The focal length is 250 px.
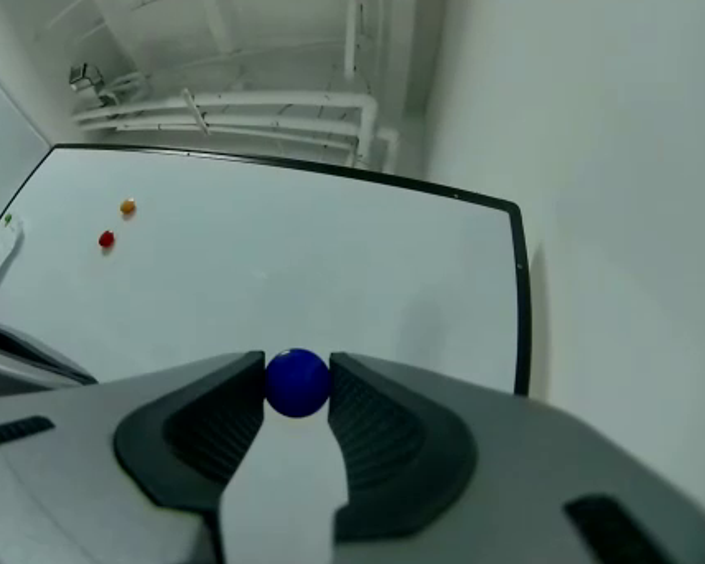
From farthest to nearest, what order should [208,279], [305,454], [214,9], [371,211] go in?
[214,9], [371,211], [208,279], [305,454]

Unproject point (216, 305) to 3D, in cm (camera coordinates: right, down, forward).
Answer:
(-15.6, 3.2, 26.4)

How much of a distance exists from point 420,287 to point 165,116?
7.720ft

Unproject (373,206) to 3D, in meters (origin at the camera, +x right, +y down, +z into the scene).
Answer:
(0.029, -0.098, 0.326)

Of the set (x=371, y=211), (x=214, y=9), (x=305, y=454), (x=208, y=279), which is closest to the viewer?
(x=305, y=454)

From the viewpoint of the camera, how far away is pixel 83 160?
1.066 feet

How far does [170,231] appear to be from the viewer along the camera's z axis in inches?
11.37

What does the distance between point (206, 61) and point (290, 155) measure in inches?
55.18

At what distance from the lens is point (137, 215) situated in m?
0.292

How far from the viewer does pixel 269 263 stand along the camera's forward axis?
0.944 ft

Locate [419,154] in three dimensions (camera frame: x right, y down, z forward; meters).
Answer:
(0.493, -0.859, 1.604)

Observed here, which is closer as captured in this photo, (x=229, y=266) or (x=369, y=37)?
(x=229, y=266)

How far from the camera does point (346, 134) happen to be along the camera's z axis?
4.463 ft

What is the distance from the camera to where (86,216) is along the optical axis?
28.0cm

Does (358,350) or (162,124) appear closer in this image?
(358,350)

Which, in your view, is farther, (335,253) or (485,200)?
(485,200)

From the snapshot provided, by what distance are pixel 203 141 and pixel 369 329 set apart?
220.8cm

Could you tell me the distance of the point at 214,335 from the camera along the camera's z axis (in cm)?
25.3

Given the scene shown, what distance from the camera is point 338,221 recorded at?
0.314 metres

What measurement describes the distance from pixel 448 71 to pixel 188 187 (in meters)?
1.421

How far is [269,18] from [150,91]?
1401 mm

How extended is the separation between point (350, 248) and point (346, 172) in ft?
0.407

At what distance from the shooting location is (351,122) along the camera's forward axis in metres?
1.339
